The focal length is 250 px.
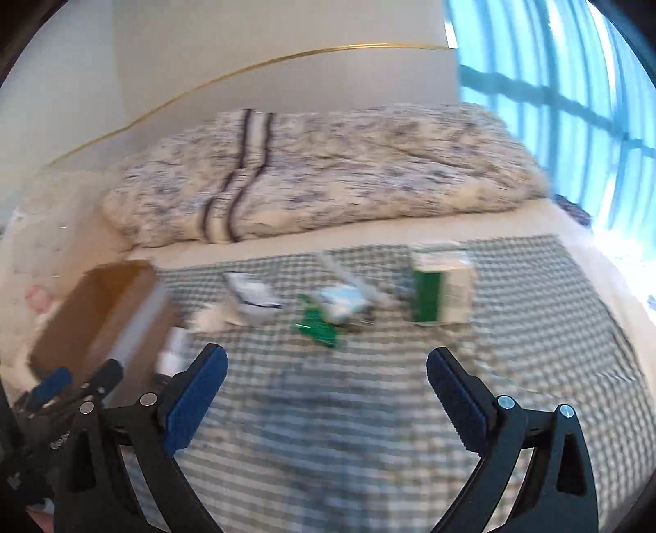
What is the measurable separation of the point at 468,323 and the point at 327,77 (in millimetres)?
1251

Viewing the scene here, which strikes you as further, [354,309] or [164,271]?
[164,271]

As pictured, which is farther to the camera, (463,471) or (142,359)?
(142,359)

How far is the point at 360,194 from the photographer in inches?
22.37

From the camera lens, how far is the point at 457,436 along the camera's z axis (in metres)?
0.204

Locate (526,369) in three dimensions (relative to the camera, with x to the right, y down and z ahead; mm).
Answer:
(258, 122, 235)

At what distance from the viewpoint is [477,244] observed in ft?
1.433

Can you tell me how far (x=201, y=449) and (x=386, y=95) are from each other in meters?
1.424

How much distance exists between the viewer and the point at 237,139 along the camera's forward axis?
2.623 ft

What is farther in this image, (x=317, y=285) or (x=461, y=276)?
(x=317, y=285)

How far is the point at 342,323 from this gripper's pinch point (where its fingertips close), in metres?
0.243

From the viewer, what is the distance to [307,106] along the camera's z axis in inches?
42.09

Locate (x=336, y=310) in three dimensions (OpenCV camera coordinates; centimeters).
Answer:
(1.2, 4.8, 34.2)

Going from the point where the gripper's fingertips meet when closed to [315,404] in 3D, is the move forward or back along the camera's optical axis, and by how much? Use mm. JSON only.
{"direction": "forward", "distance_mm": 146}

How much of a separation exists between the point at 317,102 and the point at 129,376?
130.6cm

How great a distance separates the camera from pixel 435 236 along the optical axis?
1.636 feet

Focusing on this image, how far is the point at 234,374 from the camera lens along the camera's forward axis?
1.059 ft

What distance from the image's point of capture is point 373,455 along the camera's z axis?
20.9 centimetres

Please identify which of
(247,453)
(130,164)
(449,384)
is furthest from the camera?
(130,164)

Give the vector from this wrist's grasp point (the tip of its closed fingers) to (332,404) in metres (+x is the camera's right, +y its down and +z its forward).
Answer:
(0.005, 0.116, 0.141)

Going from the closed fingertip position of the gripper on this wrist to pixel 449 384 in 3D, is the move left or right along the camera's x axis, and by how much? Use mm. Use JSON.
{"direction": "right", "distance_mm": 46}

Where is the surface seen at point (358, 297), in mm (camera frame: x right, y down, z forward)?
(45, 33, 375)

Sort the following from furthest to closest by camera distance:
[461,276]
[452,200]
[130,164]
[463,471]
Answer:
[130,164] > [452,200] > [461,276] > [463,471]

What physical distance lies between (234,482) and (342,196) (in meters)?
0.580

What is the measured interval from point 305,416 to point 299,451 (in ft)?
0.148

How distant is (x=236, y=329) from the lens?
0.392m

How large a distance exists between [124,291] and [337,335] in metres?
0.420
